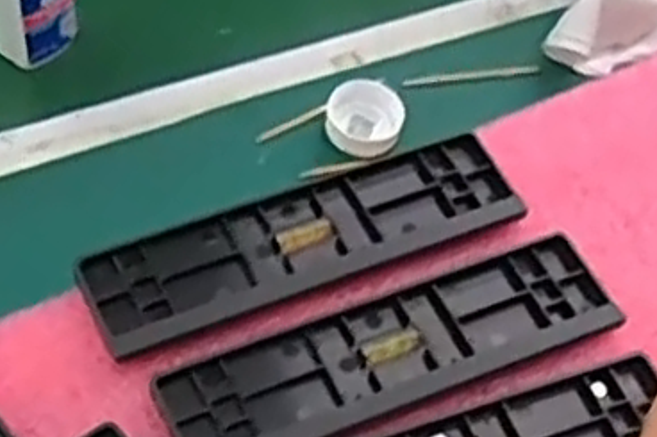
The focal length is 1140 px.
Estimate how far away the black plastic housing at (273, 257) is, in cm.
40.2
